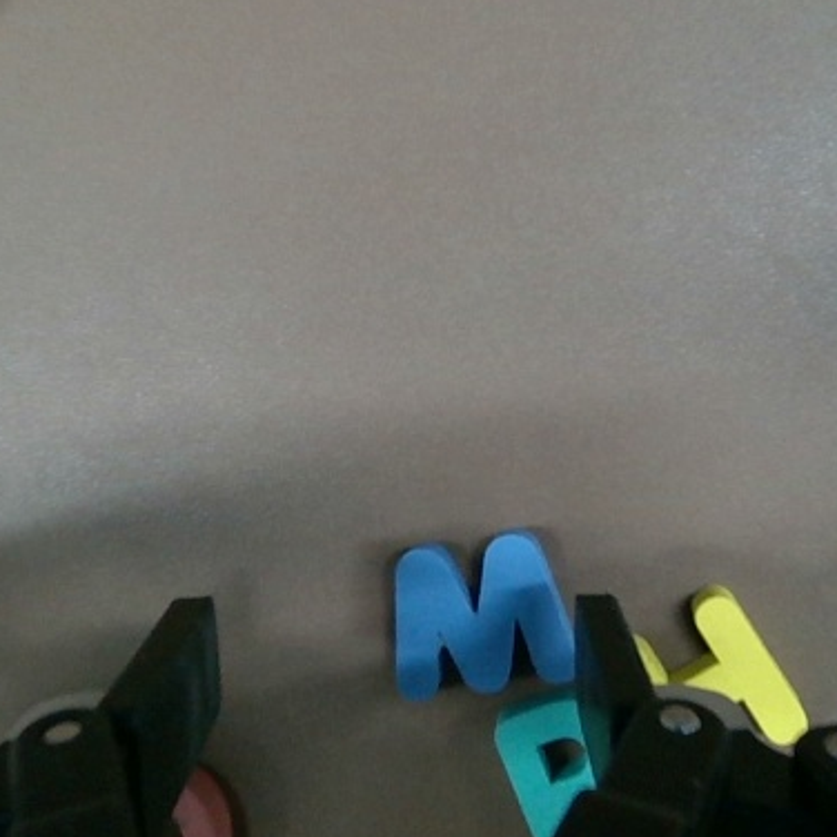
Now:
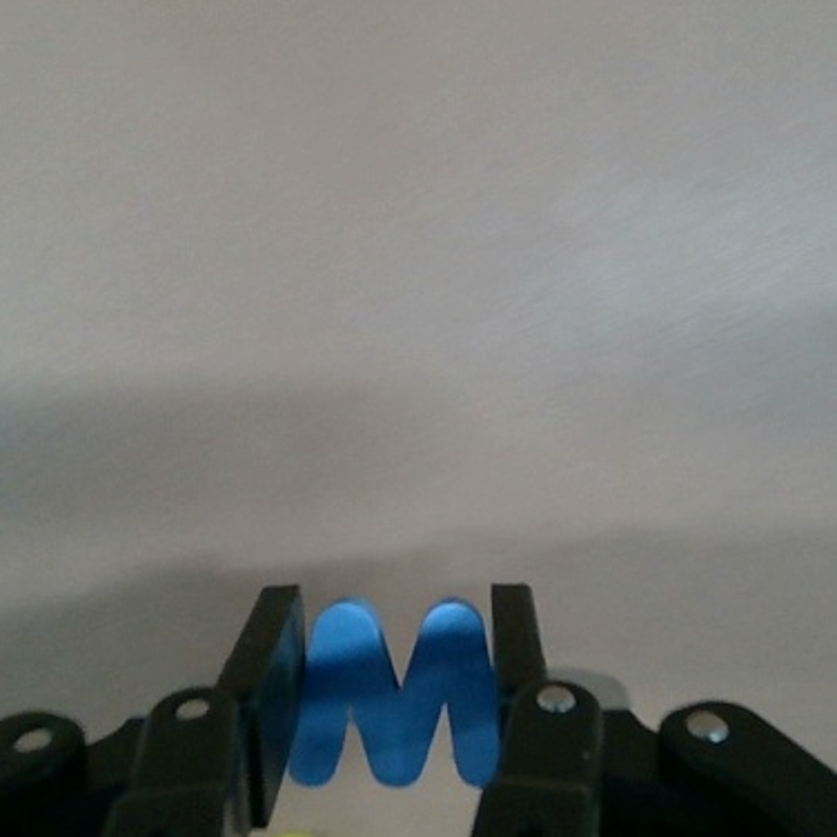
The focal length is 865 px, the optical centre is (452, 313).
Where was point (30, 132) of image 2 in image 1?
out of view
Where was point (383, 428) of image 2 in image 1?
[738, 104]
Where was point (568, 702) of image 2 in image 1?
on the gripper
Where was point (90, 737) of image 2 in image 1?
on the gripper
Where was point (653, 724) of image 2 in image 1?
on the gripper
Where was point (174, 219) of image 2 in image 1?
out of view
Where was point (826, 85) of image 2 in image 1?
out of view
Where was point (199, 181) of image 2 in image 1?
out of view
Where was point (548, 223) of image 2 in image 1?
out of view
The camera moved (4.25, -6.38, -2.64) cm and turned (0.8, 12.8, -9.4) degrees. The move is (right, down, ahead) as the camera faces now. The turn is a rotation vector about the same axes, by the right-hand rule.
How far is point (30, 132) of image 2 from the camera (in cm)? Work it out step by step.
In image 1: out of view, so can't triangulate
Depth ~ 21.6 cm
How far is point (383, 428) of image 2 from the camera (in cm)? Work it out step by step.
In image 1: (738, 104)
Lens distortion: small
Corrected for the turn = (738, 104) rotated by (-0.8, -12.8, 9.4) degrees = (563, 158)
Shift in y = 158 - 428 = -270 px
Pixels from centre = 158 - 313 = -155 px
Depth = (focal length * move down - pixels from centre * move ahead) / shift = (865 * (-6.38) - (-155) * (-2.64)) / (-270) = (-5518.7 - 409.2) / (-270) = -5927.9 / (-270) = 22.0 cm
